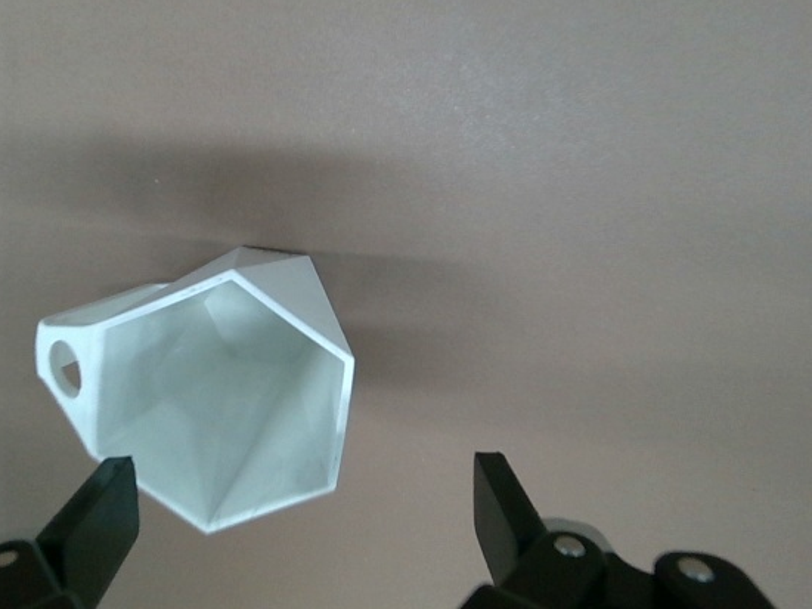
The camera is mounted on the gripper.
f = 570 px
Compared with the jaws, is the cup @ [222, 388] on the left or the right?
My answer: left.

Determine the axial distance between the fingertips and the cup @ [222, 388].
It's 3.1 in.

